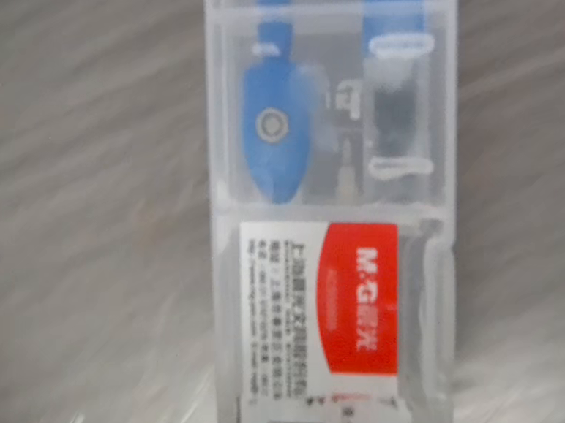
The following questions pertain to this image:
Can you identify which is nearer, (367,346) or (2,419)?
(367,346)

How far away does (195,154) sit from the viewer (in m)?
0.13

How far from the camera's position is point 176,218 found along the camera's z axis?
0.13 m

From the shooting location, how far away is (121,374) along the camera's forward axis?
0.470 feet

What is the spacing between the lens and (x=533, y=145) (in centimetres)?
11.0

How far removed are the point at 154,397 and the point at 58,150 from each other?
6.7 centimetres

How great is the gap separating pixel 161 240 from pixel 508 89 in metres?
0.09

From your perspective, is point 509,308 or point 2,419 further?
point 2,419

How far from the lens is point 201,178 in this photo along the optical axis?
12.9cm

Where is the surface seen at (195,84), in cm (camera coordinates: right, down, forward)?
(-2.1, -3.0, 12.5)

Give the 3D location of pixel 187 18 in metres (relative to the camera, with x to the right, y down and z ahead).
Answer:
(-0.023, -0.045, 0.122)

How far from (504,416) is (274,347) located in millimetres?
79

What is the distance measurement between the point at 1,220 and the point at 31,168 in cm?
1.6

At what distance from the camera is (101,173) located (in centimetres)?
13.4

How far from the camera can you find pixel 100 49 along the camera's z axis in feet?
0.42

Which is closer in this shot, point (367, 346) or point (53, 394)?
point (367, 346)

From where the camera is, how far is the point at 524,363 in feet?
0.39

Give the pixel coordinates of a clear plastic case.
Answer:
[331, 156]
